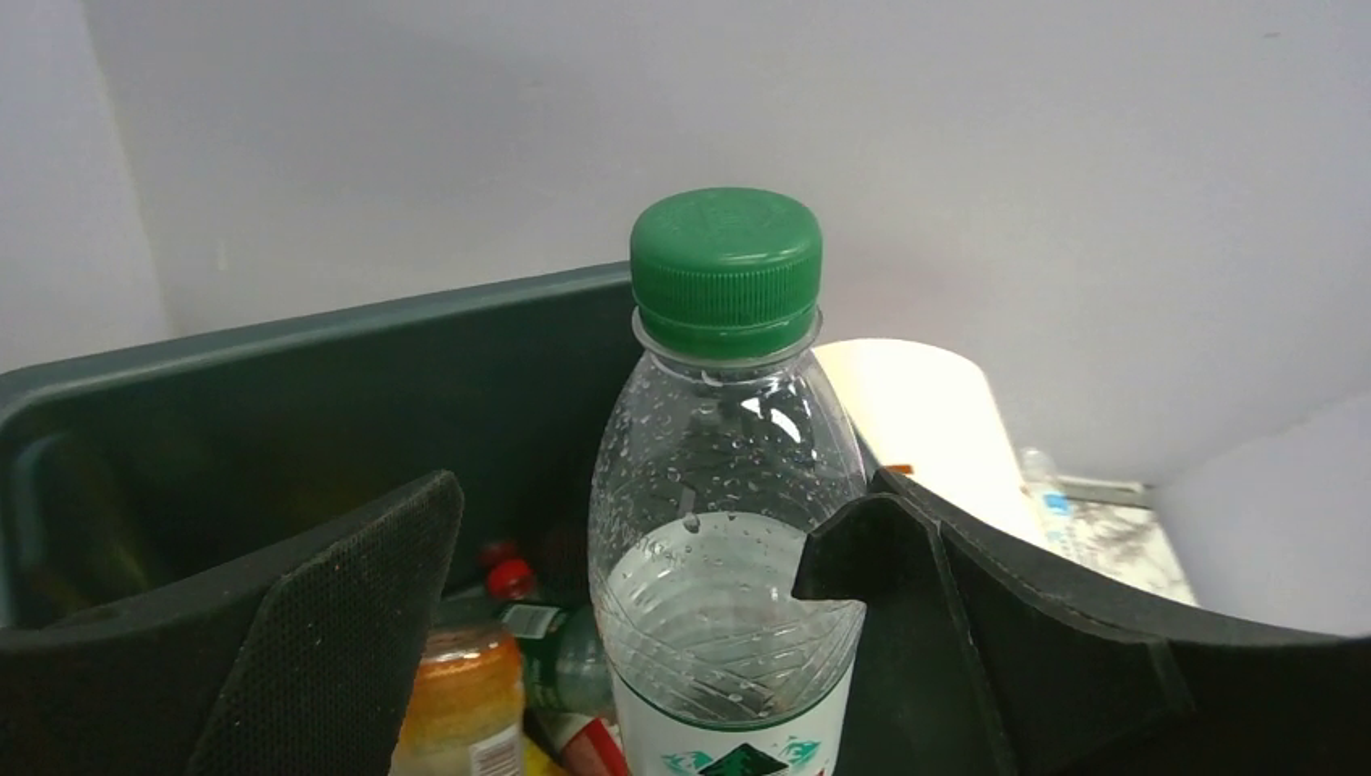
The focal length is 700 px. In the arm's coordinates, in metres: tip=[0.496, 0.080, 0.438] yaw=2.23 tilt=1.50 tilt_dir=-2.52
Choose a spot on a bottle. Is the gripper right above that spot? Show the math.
Bottle: at (729, 456)
Spot straight below the gripper: (657, 484)
Offset right in the image: about 0.002 m
Offset up in the image: about -0.007 m, after correcting for the viewing angle (in raw pixels, the point is above the landing spot)
Image right, in the arm's axes = (cos(yaw), sin(yaw)) = (cos(2.23), sin(2.23)) = (-0.612, 0.790)
Image up, in the arm's axes = (-sin(yaw), cos(yaw)) = (-0.790, -0.612)
Move = offset right * image right + offset up * image up = 0.002 * (-0.612, 0.790) + (-0.007) * (-0.790, -0.612) = (0.004, 0.006) m
Goal = tip + move = (0.496, 0.080) + (0.004, 0.006) = (0.500, 0.086) m
Distance to move = sqrt(0.004^2 + 0.006^2) = 0.007 m
Lined up (within 0.02 m)? 0.007 < 0.02, so yes
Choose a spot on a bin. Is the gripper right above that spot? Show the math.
Bin: at (193, 445)
Spot straight below the gripper: (657, 484)
Offset right in the image: about -0.115 m
Offset up in the image: about 0.047 m
Image right, in the arm's axes = (cos(yaw), sin(yaw)) = (cos(2.23), sin(2.23)) = (-0.612, 0.790)
Image up, in the arm's axes = (-sin(yaw), cos(yaw)) = (-0.790, -0.612)
Move = offset right * image right + offset up * image up = -0.115 * (-0.612, 0.790) + 0.047 * (-0.790, -0.612) = (0.033, -0.120) m
Goal = tip + move = (0.496, 0.080) + (0.033, -0.120) = (0.529, -0.040) m
Distance to move = sqrt(0.033^2 + (-0.120)^2) = 0.124 m
Lined up (within 0.02 m)? 0.124 >= 0.02, so no
